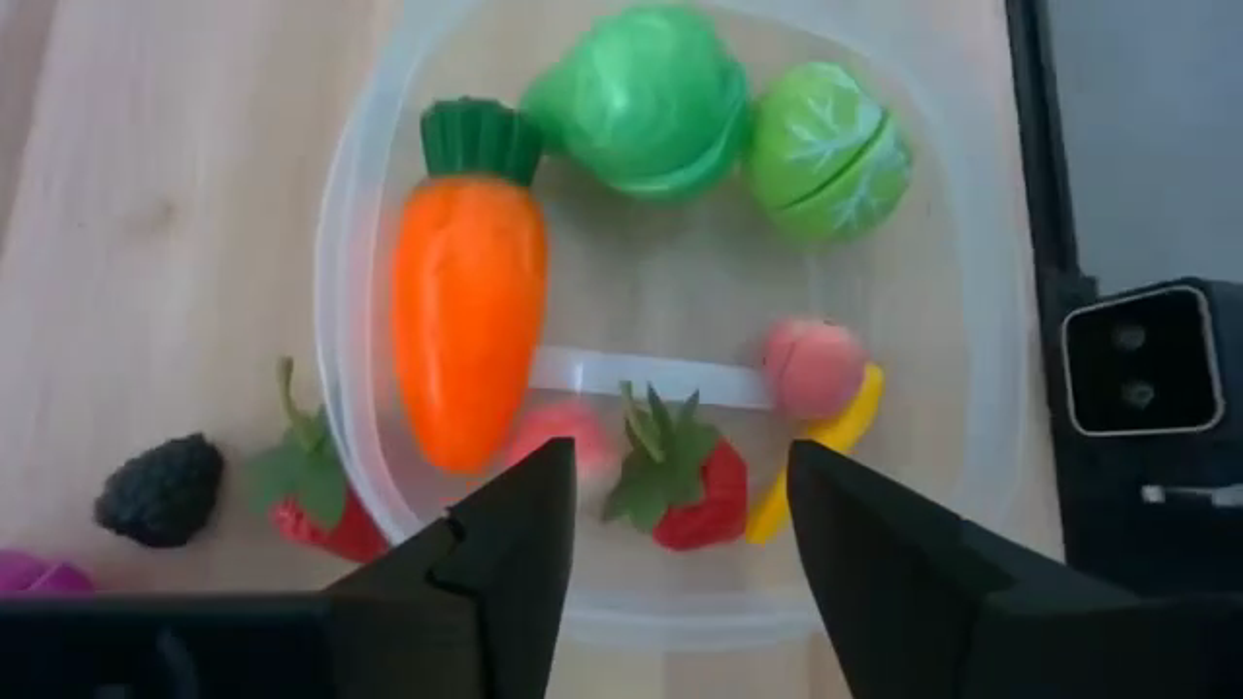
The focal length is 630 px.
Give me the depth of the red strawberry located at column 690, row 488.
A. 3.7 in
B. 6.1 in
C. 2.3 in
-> B
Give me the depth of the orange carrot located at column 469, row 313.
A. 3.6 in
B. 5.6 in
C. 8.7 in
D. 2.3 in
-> B
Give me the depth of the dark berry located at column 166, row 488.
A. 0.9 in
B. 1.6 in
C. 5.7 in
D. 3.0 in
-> C
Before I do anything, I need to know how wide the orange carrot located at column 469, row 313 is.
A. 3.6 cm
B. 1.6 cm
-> A
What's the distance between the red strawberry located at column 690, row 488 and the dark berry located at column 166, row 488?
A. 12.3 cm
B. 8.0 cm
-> A
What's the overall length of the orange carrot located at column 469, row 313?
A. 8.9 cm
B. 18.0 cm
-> A
